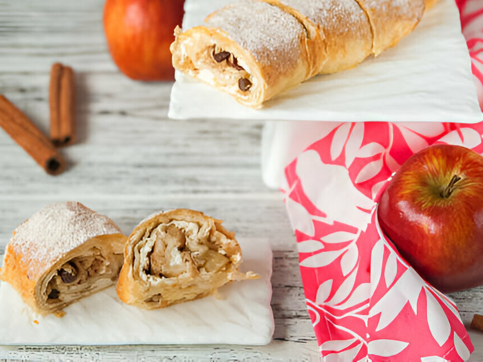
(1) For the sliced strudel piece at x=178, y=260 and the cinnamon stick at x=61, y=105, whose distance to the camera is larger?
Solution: The cinnamon stick
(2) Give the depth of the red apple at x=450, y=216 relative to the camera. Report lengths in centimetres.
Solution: ~51.4 cm
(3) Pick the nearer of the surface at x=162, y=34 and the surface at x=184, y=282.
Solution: The surface at x=184, y=282
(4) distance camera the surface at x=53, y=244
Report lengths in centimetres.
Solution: ~52.0 cm
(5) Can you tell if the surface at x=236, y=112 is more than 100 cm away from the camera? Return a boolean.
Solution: False
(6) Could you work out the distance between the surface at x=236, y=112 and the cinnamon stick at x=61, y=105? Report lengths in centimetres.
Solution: ~18.7 cm
